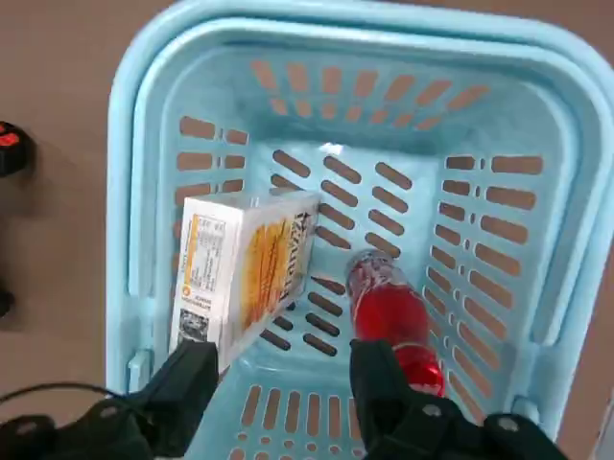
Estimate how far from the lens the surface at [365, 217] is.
The camera is 34.7 centimetres from the surface at [365, 217].
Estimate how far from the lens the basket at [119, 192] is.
The camera is 17.1 centimetres from the basket at [119, 192].
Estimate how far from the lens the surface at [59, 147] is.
The camera is 34.8 centimetres from the surface at [59, 147].
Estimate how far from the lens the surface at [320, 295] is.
The camera is 36.4 centimetres from the surface at [320, 295].
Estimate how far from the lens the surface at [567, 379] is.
The camera is 18.0 centimetres from the surface at [567, 379].
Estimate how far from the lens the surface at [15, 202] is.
The camera is 36.0 centimetres from the surface at [15, 202].
